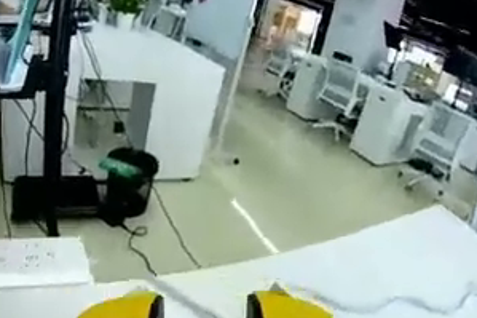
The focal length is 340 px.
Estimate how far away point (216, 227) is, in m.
1.757
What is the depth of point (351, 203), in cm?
235.9
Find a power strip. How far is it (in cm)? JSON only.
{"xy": [2, 264], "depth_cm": 32.8}
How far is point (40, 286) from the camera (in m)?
0.334
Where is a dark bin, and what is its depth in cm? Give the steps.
Pixel: (126, 200)
Endpoints: (105, 184), (151, 190)
Size in the image = √((151 − 105)² + (190 − 184)²) = 46 px
Actual size ≈ 23.8 cm
Depth = focal length × actual size / size in the image = 340 × 23.8 / 46 = 175.9 cm
